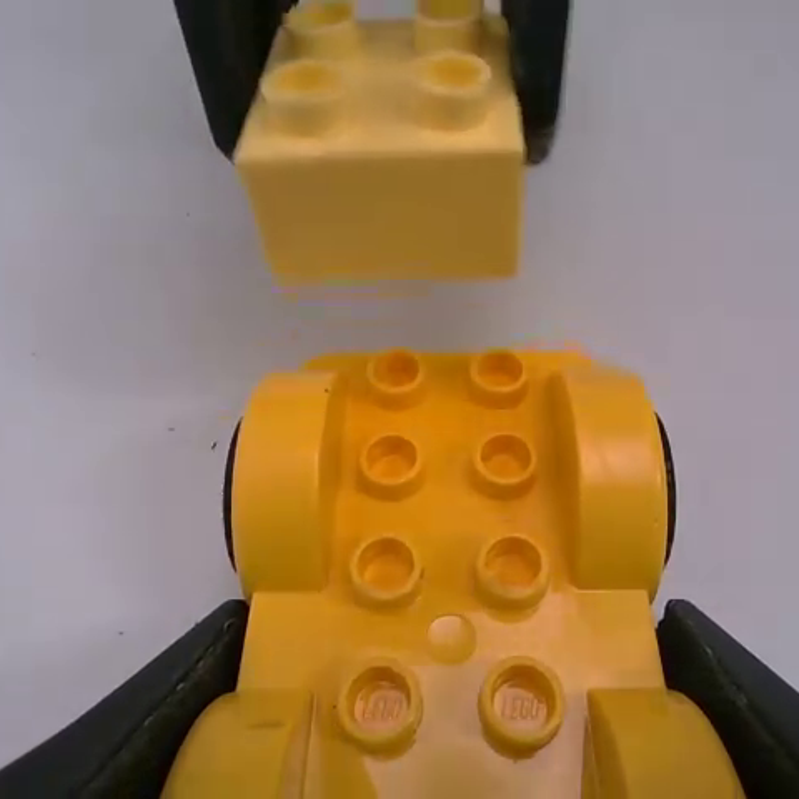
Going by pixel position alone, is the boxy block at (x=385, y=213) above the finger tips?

yes

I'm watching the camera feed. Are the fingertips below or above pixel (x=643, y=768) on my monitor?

above

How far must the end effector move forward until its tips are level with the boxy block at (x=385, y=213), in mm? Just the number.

7

